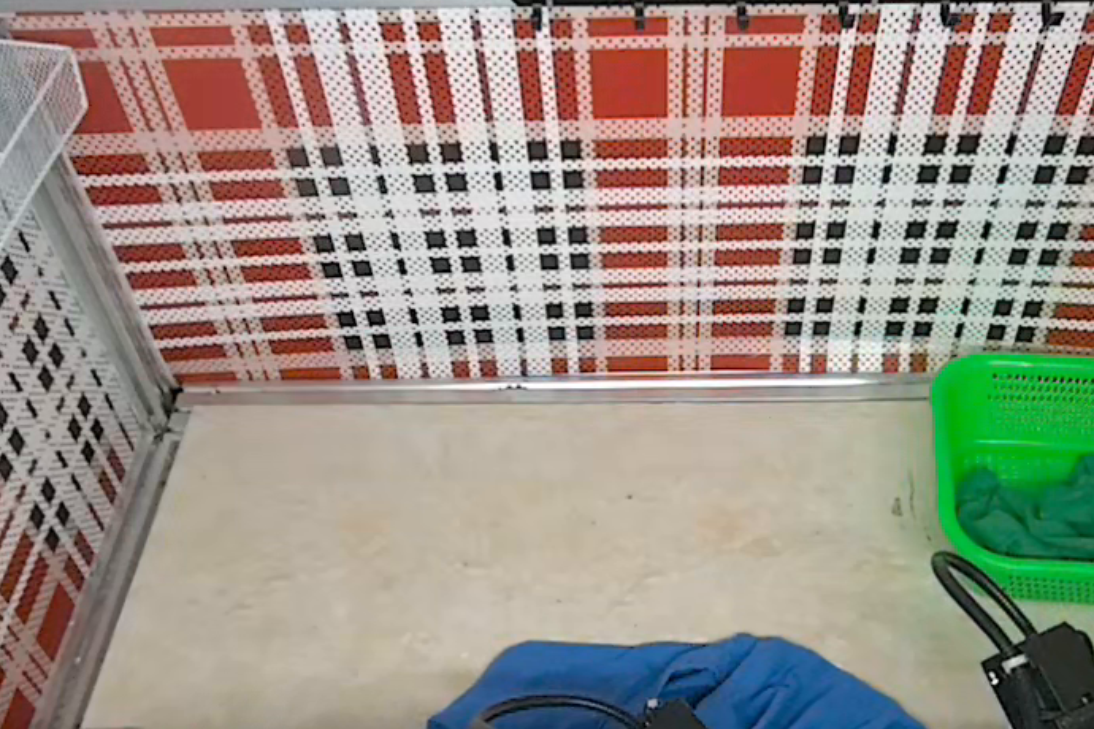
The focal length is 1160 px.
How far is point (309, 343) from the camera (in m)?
1.244
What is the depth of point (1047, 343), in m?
1.254
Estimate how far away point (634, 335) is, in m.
1.261
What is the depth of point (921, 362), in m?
1.276
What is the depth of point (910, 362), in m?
1.276
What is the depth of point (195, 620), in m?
1.058
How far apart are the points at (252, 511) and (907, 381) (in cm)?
70.7
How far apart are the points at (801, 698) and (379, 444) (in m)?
0.524
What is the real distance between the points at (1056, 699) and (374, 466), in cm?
74.7
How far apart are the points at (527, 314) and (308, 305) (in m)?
0.226
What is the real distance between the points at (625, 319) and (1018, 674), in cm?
66.6
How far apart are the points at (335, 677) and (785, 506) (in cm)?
45.5
